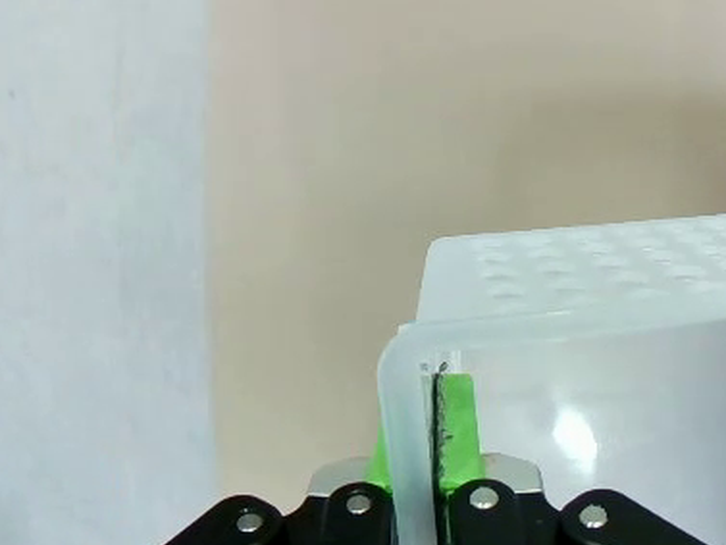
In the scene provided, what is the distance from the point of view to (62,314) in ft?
5.45

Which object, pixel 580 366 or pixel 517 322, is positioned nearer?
pixel 517 322

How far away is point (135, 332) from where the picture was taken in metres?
1.57

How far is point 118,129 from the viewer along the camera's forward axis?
1431 millimetres

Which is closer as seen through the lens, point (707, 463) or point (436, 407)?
point (436, 407)

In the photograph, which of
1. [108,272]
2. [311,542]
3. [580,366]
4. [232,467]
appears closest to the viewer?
[311,542]

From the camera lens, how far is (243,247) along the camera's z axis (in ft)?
1.04

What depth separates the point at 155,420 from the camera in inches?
64.14

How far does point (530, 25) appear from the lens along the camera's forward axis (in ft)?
0.79

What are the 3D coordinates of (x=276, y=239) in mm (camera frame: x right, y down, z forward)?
(-39, -14, 308)

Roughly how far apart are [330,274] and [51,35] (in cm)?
145.1

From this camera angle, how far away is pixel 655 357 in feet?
0.73

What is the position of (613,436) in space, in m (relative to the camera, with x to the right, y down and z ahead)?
(0.089, 0.060, 0.235)

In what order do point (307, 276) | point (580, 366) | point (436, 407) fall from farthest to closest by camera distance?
point (307, 276) > point (580, 366) > point (436, 407)

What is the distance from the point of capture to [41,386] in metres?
1.78

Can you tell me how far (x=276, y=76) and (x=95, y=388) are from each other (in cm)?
159.1

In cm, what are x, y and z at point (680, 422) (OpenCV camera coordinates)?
(11.3, 5.5, 22.9)

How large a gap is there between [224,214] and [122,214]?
1.27 m

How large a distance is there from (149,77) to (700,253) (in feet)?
4.56

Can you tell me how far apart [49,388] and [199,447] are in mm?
512

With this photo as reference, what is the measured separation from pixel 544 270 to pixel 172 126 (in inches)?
52.75

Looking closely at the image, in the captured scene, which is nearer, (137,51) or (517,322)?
(517,322)

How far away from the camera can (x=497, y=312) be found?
118mm
